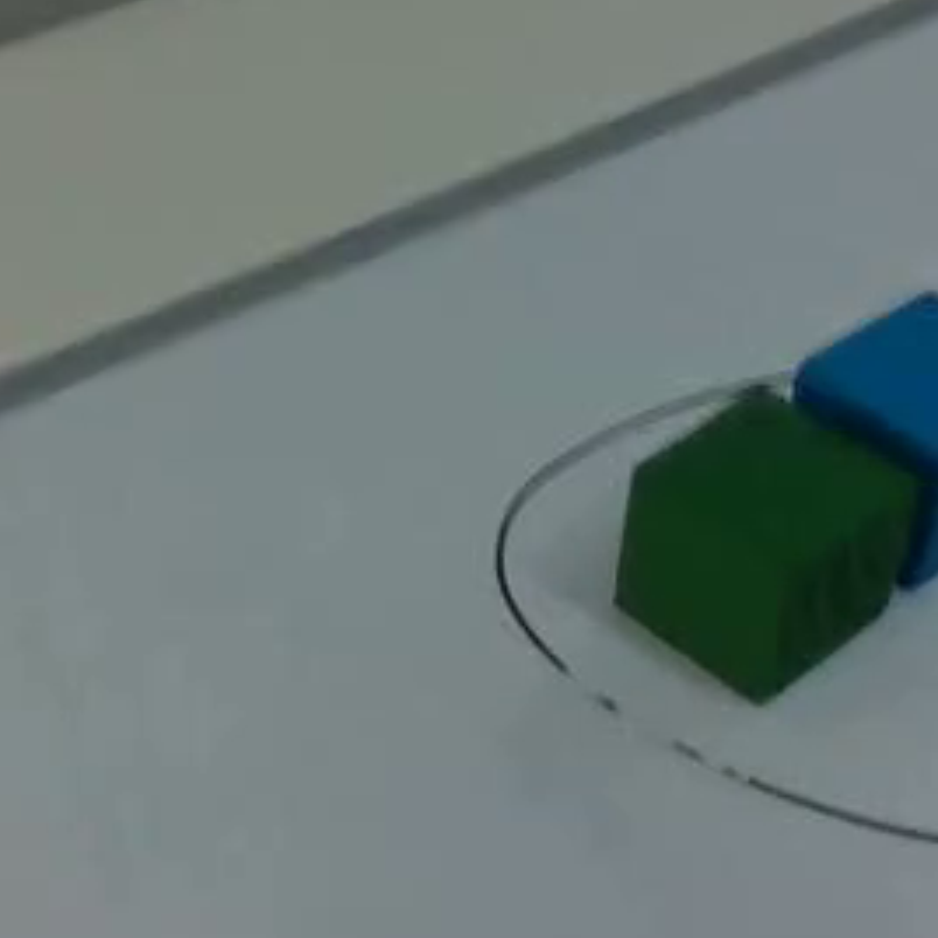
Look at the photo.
From this photo, how wide is the green cube @ (768, 530)? (Unit: mm) Number only.
Answer:
71
What's the camera's distance to the green cube @ (768, 530)? (Unit: mm) Number only.
Answer:
499
Any idea how far the green cube @ (768, 530) is from the blue cube @ (929, 383)? (Unit: mm) Number only.
Answer:
71
